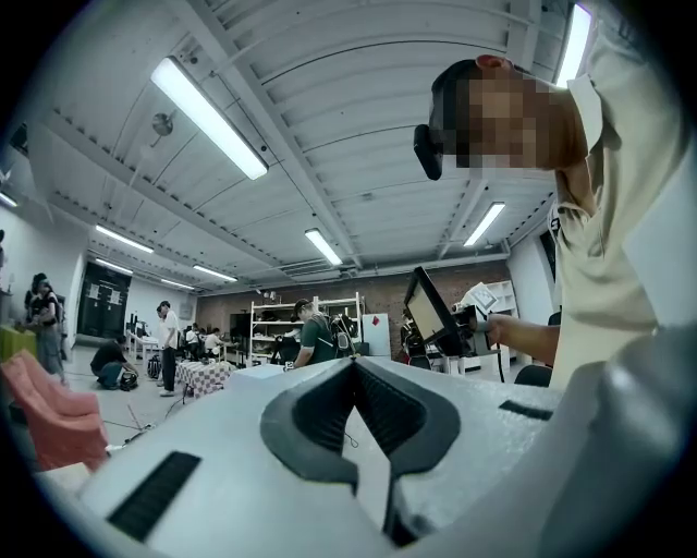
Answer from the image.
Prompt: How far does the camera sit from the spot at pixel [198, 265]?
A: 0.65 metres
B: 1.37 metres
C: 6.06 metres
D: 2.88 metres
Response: D

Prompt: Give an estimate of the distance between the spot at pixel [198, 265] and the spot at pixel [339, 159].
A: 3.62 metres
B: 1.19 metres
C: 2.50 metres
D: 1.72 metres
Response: A

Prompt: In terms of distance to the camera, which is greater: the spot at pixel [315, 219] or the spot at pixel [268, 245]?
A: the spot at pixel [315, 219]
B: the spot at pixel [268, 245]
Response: B

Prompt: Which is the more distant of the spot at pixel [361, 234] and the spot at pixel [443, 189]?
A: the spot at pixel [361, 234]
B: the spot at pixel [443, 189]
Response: A

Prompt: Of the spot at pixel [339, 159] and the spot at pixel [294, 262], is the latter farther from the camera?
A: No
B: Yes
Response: B

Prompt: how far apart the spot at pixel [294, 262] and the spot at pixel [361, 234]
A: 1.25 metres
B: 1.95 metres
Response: B

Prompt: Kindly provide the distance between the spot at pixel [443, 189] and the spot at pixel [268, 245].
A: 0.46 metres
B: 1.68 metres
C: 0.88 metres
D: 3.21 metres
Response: D

